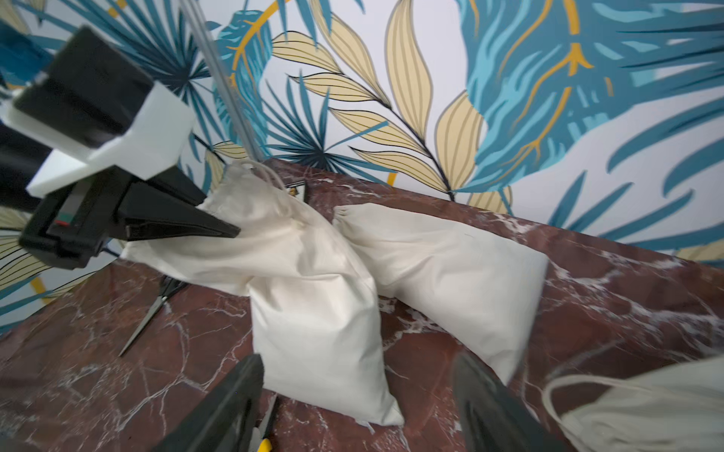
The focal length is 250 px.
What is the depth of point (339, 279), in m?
0.243
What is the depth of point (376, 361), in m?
0.258
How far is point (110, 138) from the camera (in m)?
0.101
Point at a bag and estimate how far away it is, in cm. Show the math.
Position in the image: (290, 262)
Edges: (254, 346), (347, 243)
Apparent size = sqrt((347 - 254)^2 + (346 - 243)^2) = 139 px
Actual size ≈ 13.9 cm
Depth = focal length * actual size / apparent size = 250 * 13.9 / 139 = 25.0 cm
